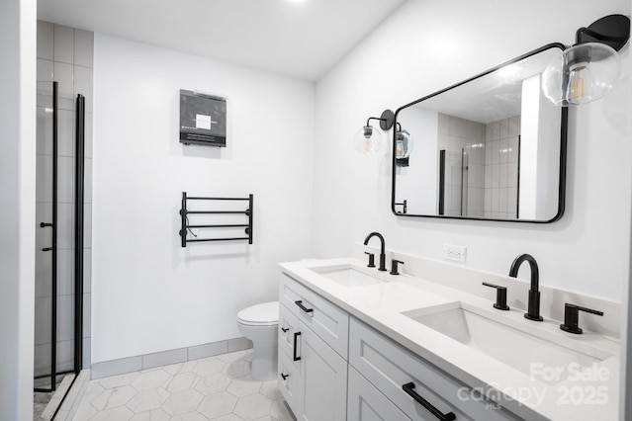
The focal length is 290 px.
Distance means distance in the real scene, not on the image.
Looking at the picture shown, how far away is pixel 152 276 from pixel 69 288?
50cm

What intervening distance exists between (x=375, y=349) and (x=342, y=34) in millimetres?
2032

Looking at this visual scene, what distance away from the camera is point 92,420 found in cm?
173

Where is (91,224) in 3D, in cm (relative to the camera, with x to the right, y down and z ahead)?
(-161, 10, 209)

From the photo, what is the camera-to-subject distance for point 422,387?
0.83m

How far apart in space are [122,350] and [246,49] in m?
2.49

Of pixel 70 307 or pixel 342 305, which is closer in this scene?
pixel 342 305

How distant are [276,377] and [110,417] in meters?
1.03

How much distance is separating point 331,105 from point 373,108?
24.7 inches

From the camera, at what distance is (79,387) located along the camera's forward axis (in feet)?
6.29

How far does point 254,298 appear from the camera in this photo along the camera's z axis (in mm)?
2641

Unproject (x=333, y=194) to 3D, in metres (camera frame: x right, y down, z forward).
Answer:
(0.15, -0.14, 2.51)

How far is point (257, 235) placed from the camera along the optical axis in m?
2.65

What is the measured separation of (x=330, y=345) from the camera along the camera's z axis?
130 cm

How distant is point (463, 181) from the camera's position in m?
1.44

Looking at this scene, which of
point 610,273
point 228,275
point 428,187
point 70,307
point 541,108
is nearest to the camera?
point 610,273

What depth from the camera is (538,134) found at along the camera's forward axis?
1.12 m

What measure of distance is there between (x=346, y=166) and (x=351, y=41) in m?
0.92

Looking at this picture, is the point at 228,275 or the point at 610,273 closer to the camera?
the point at 610,273

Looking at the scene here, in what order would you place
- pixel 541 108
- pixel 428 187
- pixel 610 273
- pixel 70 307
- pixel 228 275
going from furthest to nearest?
pixel 228 275 → pixel 70 307 → pixel 428 187 → pixel 541 108 → pixel 610 273

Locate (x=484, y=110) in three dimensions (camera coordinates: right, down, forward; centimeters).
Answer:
(76, -46, 134)

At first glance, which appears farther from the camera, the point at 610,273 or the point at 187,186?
the point at 187,186

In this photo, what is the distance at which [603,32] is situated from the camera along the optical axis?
937 mm
